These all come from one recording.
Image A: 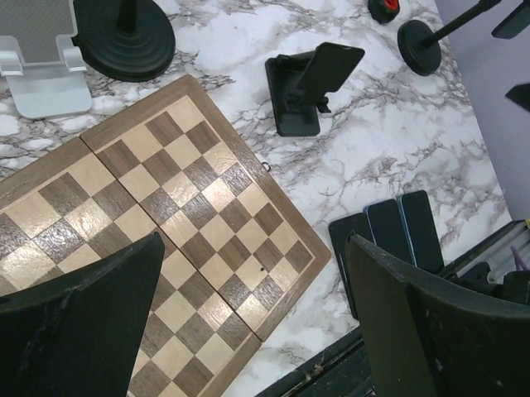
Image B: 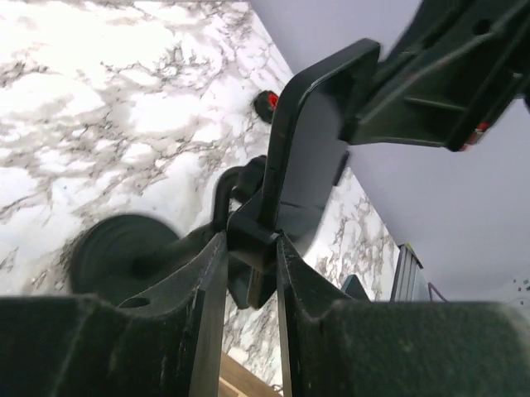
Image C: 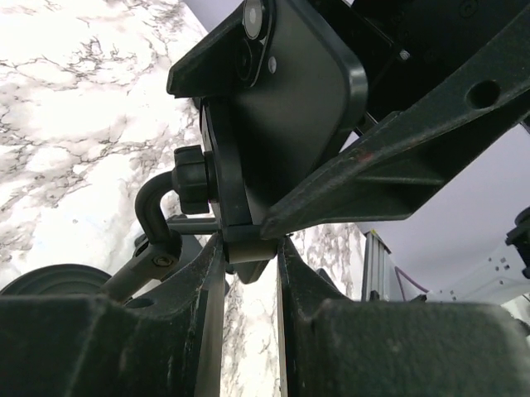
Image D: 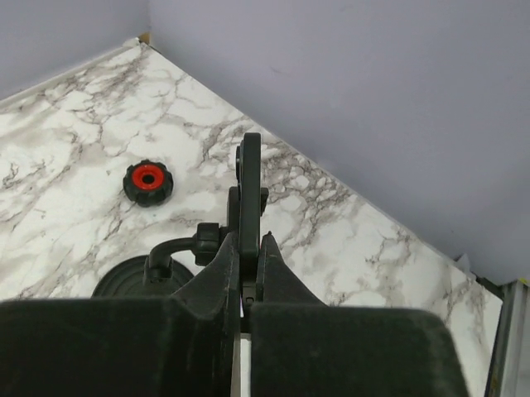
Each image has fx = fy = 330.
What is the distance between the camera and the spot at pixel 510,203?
43.0 cm
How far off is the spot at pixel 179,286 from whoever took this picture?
36.1 cm
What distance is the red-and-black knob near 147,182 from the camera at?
39.7 cm
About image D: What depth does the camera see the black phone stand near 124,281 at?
33.4 cm
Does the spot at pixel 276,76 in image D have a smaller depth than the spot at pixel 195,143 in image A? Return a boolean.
False
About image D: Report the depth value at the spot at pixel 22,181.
37.8 cm
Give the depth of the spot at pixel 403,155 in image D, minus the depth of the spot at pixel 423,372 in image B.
43.9 cm
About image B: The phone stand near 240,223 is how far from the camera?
13.7 cm
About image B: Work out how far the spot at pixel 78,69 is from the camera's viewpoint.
34.9 cm
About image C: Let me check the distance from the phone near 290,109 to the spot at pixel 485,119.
7.1 cm
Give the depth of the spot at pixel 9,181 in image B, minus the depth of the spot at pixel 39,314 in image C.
23.4 cm
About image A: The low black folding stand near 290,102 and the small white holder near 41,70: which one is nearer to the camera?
The small white holder
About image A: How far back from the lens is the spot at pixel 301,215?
41.6 cm
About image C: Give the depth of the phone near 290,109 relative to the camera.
11.2 cm
